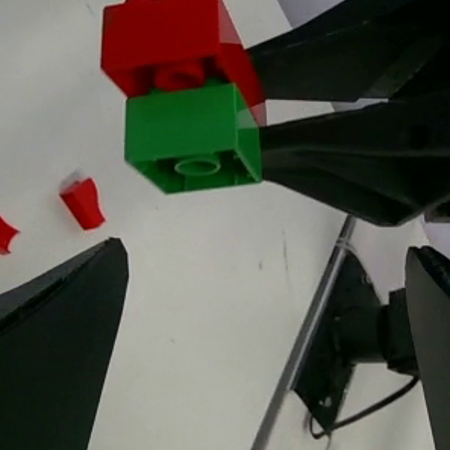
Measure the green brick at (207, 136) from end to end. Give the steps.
Actual size: about 3.7 cm
Edges: (127, 146), (257, 131)
Size in pixels = sqrt((257 - 127)^2 + (146 - 131)^2) = 131 px
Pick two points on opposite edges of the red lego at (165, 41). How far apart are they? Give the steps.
Actual size: about 4.1 cm
Edges: (103, 28), (250, 59)
Size in pixels = sqrt((250 - 103)^2 + (59 - 28)^2) = 150 px
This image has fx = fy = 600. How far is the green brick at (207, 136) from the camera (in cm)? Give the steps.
Distance from the camera = focal length * actual size / size in pixels = 600 * 3.7 / 131 = 16.9 cm
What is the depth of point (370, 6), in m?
0.183
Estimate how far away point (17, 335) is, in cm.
9.1
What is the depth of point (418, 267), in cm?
13.7
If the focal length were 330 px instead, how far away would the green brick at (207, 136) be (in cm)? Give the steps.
Distance from the camera = focal length * actual size / size in pixels = 330 * 3.7 / 131 = 9.3 cm
